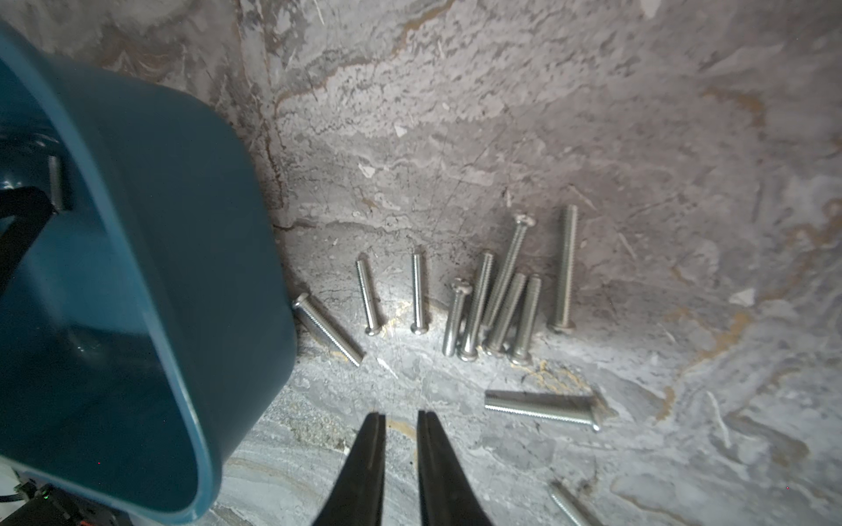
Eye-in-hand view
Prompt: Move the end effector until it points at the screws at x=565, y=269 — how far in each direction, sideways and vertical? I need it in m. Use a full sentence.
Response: Depth aside, aligning with the screws at x=565, y=269 needs a move of 0.056 metres to the right and 0.039 metres up.

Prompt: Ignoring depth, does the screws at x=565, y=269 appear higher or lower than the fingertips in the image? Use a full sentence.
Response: In the image, the screws at x=565, y=269 appears higher than the fingertips.

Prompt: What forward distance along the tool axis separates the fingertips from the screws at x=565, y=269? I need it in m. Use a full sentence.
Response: Only counting the approach direction, the screws at x=565, y=269 are forward of the fingertip plane by 0.029 metres.

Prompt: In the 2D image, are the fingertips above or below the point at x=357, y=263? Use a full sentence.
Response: In the 2D image, the fingertips are below the point at x=357, y=263.

